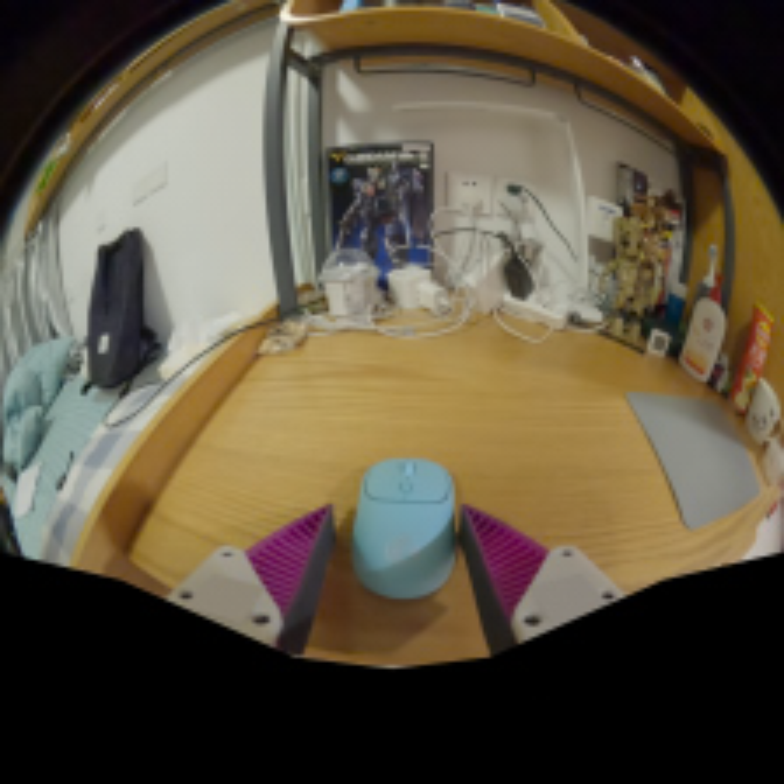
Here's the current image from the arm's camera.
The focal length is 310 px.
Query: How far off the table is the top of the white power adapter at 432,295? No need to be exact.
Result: 0.05 metres
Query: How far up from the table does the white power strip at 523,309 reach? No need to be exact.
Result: 0.03 metres
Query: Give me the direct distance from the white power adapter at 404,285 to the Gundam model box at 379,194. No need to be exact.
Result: 0.18 metres
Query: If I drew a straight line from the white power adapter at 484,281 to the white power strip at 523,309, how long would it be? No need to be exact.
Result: 0.09 metres
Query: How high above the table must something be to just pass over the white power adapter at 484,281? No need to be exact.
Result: 0.09 metres
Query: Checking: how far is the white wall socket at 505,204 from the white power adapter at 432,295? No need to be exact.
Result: 0.27 metres
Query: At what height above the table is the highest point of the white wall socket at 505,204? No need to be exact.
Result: 0.24 metres
